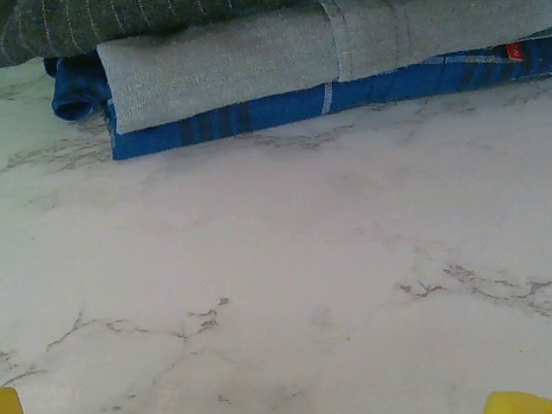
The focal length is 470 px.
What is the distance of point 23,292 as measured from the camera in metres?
0.173

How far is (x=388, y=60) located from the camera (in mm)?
199

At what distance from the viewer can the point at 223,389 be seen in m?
0.148

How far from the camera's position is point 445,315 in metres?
0.163

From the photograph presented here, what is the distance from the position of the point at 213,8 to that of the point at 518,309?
160mm

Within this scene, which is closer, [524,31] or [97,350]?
[97,350]

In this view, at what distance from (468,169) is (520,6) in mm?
65

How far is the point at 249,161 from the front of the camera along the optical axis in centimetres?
21.5

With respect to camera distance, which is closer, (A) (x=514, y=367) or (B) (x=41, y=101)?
(A) (x=514, y=367)

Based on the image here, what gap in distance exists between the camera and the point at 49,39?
0.198m

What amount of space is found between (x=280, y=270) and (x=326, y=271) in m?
0.017

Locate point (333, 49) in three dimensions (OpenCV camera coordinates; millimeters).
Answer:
(23, -63, 192)

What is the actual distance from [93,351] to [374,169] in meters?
0.136

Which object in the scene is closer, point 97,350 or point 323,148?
point 97,350

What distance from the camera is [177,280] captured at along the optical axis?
17.5 cm

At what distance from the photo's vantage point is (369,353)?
15.5cm

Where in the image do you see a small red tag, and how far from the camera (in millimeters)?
(515, 51), 220 millimeters

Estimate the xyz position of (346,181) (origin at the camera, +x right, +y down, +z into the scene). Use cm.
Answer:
(3.0, -1.1, 20.5)
